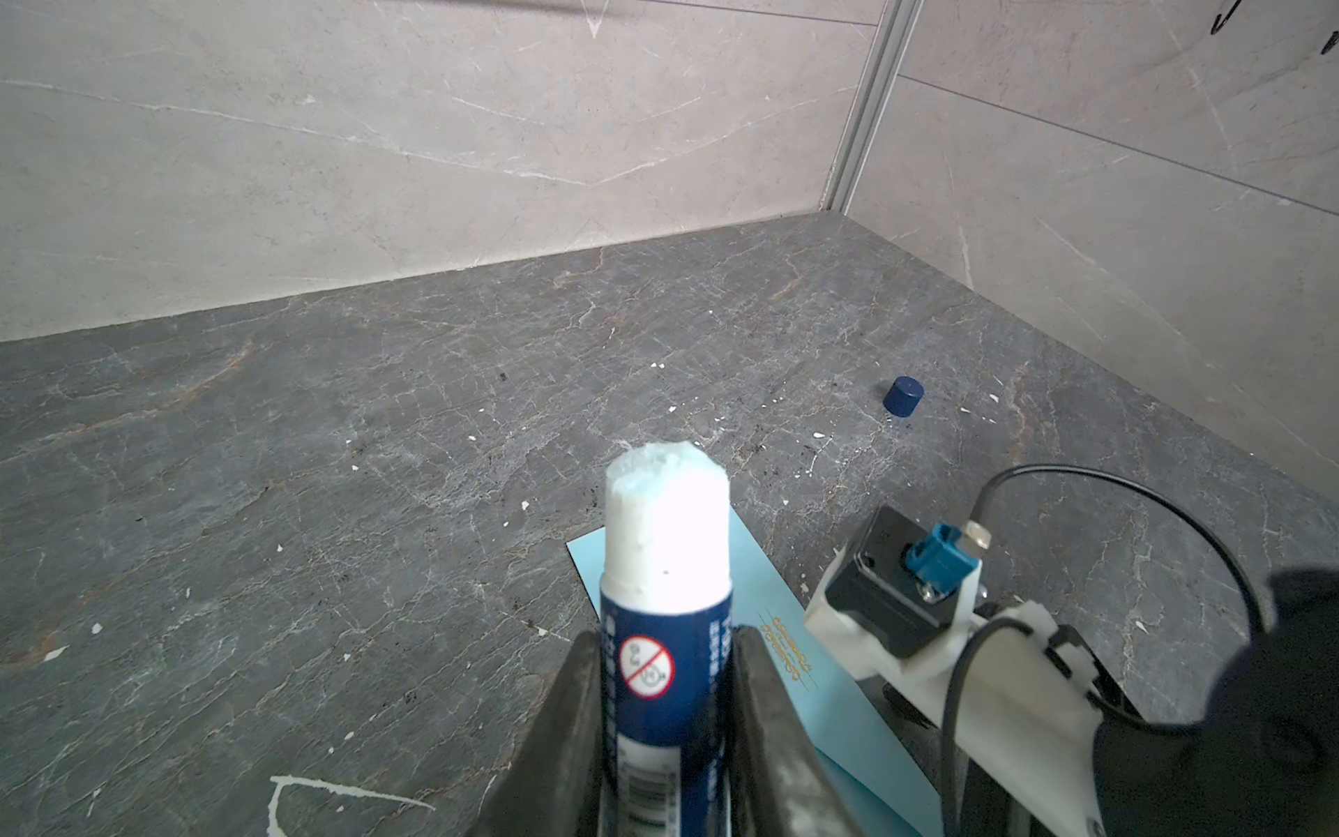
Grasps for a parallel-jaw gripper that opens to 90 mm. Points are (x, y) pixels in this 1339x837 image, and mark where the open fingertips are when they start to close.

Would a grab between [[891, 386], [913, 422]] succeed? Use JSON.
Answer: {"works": true}

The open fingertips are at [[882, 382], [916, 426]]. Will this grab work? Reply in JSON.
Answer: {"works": true}

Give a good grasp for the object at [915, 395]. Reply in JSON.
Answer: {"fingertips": [[876, 390], [925, 416]]}

